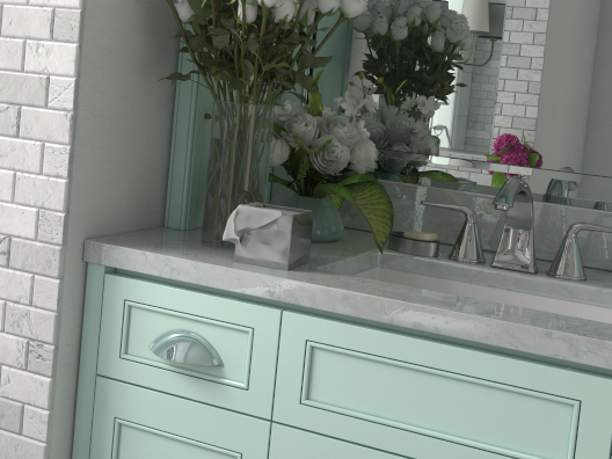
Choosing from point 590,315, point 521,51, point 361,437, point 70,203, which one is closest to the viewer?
point 361,437

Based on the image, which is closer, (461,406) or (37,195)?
(461,406)

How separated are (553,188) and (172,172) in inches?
34.4

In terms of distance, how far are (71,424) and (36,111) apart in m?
0.65

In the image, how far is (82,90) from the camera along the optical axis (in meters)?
2.00

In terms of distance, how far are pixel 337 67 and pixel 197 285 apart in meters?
0.82

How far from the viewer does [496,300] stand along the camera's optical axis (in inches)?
88.2

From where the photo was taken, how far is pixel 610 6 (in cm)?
230

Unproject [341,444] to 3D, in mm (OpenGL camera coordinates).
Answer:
(62, -385, -1888)

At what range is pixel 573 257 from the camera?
2.19m

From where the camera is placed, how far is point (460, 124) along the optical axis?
248 cm

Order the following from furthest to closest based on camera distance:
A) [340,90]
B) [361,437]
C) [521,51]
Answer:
[340,90] > [521,51] > [361,437]

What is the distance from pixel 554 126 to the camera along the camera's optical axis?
93.8 inches

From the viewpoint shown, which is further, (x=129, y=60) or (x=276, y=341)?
(x=129, y=60)

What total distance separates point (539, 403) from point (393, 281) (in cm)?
65

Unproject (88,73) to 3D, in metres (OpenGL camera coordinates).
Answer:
(-0.43, 0.31, -2.01)

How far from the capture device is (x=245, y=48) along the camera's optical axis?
79.5 inches

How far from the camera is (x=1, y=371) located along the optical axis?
2.12 meters

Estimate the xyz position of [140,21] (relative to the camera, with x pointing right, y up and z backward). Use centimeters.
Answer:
(-35, 44, -214)

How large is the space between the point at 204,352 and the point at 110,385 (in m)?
0.24

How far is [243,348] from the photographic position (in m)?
1.96

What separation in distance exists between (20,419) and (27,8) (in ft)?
2.73
